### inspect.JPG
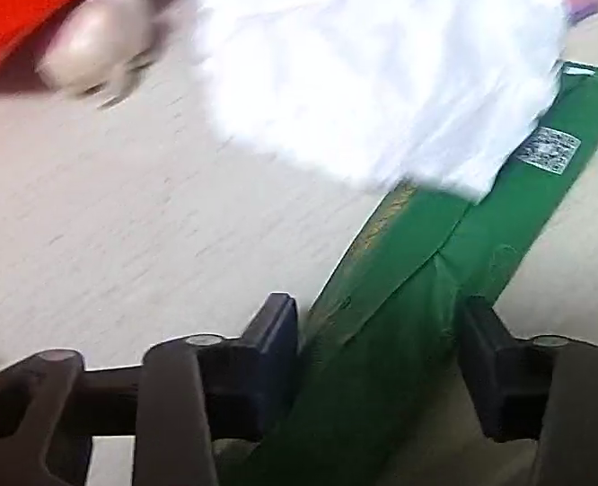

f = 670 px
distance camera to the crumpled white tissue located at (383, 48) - 22.4 centimetres
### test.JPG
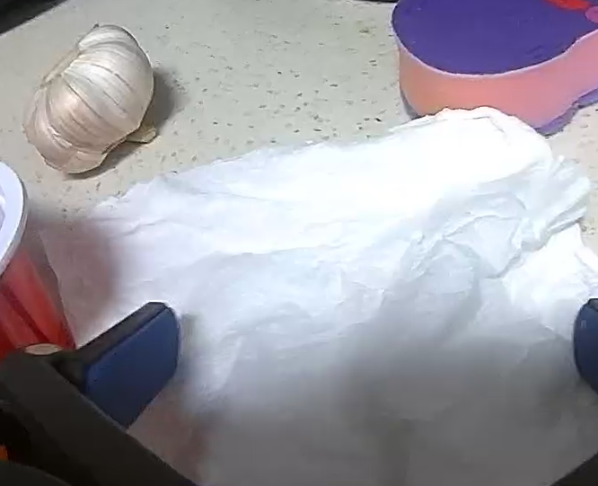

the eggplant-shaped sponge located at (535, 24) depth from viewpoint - 19.4 centimetres
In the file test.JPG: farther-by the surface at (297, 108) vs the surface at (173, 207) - 6.4 centimetres
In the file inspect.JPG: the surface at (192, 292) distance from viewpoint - 20.8 centimetres
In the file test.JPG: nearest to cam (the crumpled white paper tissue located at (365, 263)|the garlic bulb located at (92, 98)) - The crumpled white paper tissue
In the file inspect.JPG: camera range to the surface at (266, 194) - 22.8 centimetres
